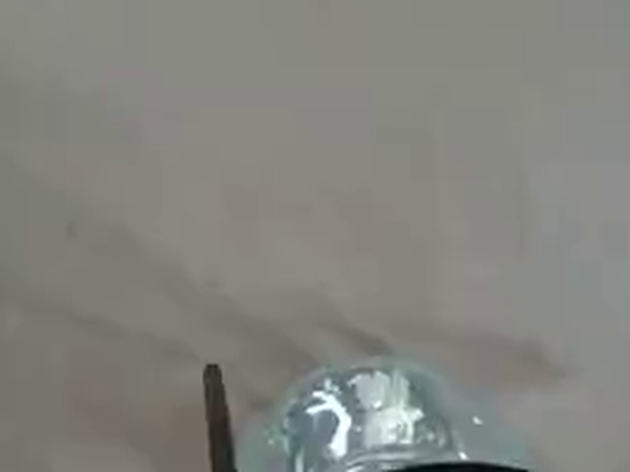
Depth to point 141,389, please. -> 10.7 inches.
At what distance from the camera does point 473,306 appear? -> 10.8 inches.
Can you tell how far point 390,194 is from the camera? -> 10.7 inches.
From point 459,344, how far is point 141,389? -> 3.8 inches.
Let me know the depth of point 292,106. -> 10.6 inches.
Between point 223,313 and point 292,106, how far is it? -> 2.5 inches.
